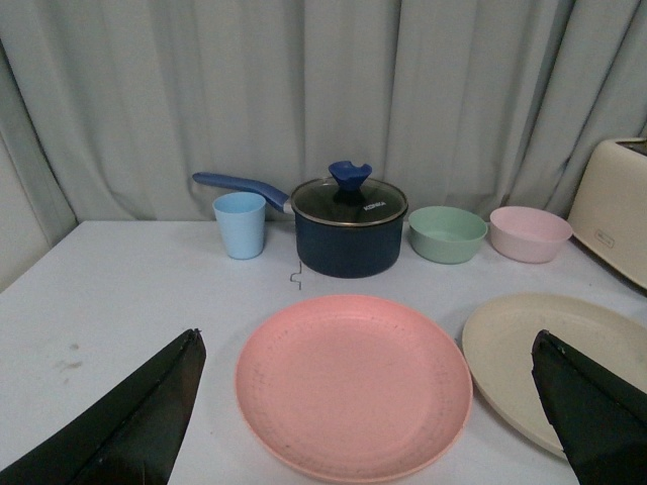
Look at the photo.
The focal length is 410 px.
L/R of the beige plate located at x=499, y=332 w.r.t. gripper	Right
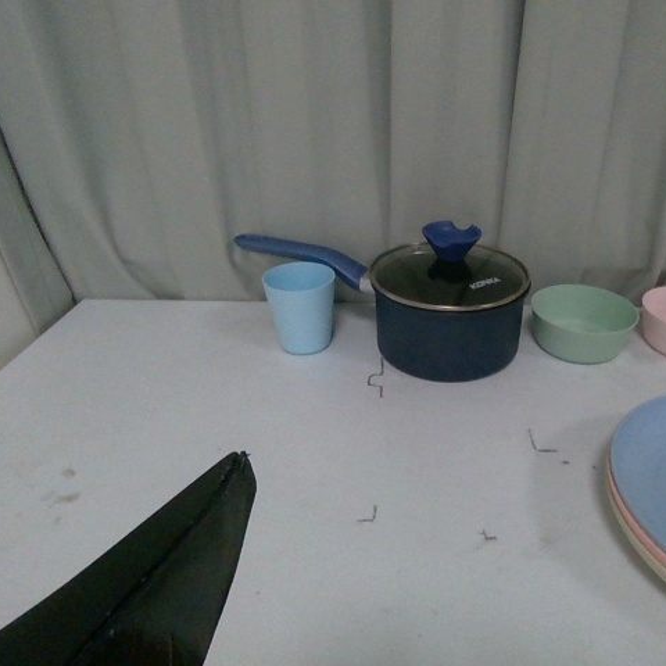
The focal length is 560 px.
L/R of the blue plate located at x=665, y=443 w.r.t. gripper	Right
